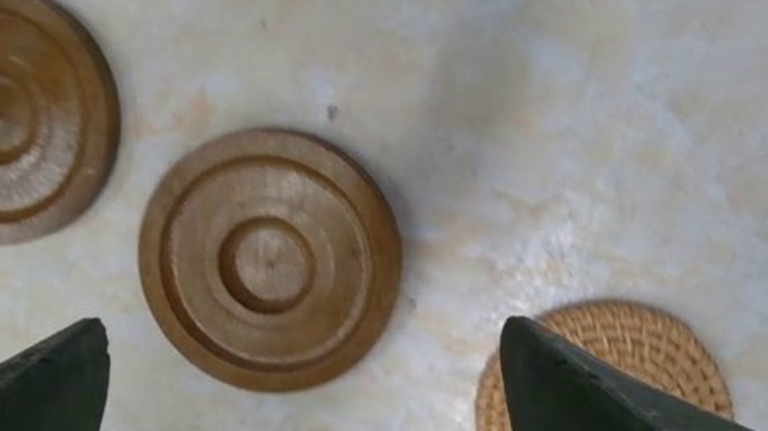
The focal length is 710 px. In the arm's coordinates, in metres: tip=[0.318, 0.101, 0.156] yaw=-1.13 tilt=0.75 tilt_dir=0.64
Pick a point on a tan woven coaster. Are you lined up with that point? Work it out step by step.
Tan woven coaster: at (625, 332)
Spot straight below the gripper: (368, 240)
Offset right in the picture: about 0.099 m
Offset up in the picture: about -0.034 m
Picture right, in the arm's axes = (cos(yaw), sin(yaw)) = (cos(-1.13), sin(-1.13)) = (0.427, -0.904)
Picture up, in the arm's axes = (-sin(yaw), cos(yaw)) = (0.904, 0.427)
Move = offset right * picture right + offset up * picture up = 0.099 * (0.427, -0.904) + (-0.034) * (0.904, 0.427) = (0.012, -0.104) m
Goal = tip + move = (0.318, 0.101) + (0.012, -0.104) = (0.330, -0.003) m
Length of the move = sqrt(0.012^2 + (-0.104)^2) = 0.105 m
Lined up (within 0.02 m)? 0.105 >= 0.02, so no
